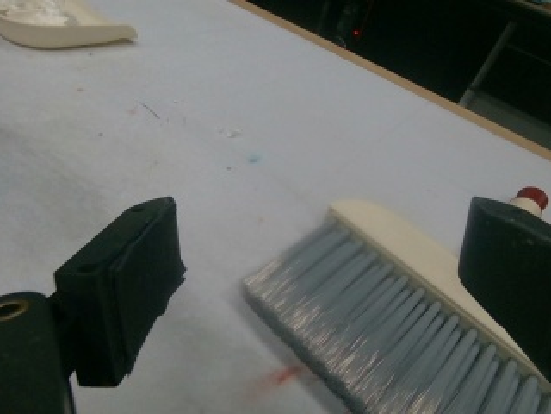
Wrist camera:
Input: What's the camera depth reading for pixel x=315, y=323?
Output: 16.5 cm.
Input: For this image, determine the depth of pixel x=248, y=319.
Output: Maybe 16.9 cm.
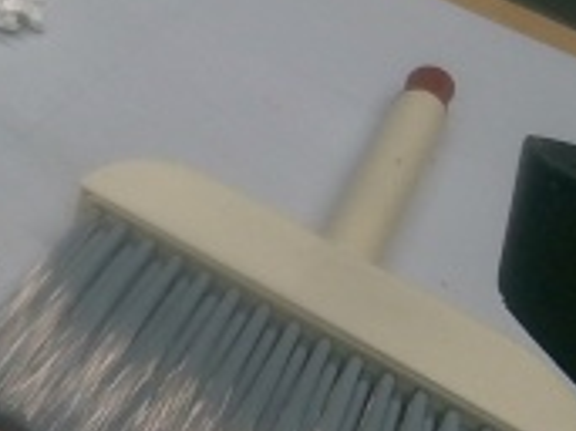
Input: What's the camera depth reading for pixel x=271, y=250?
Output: 22.2 cm.
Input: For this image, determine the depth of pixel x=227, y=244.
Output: Maybe 21.8 cm.
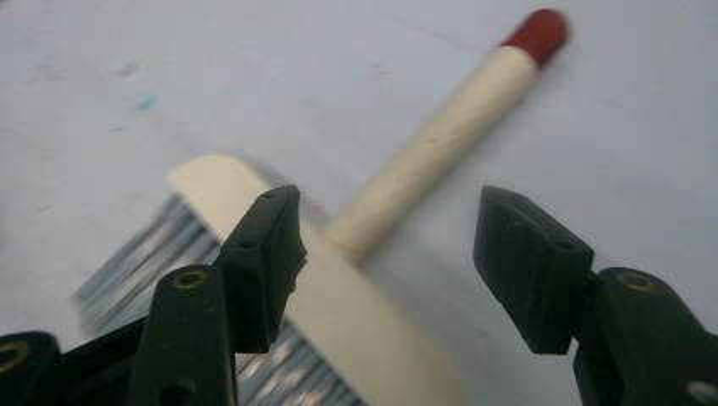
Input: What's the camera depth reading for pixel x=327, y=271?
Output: 13.8 cm.
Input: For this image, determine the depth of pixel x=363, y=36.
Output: Maybe 20.5 cm.
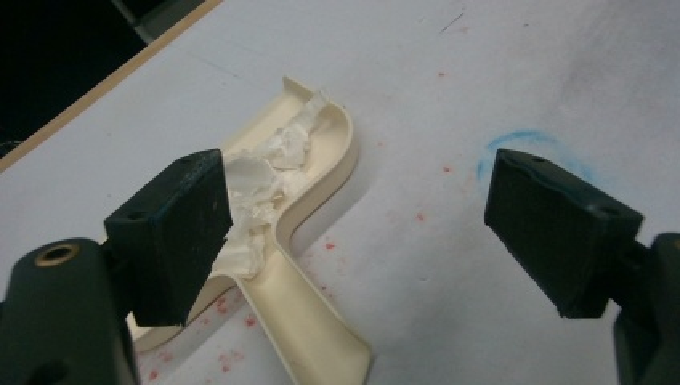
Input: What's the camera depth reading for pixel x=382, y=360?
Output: 13.5 cm.
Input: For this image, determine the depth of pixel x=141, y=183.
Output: Maybe 25.3 cm.
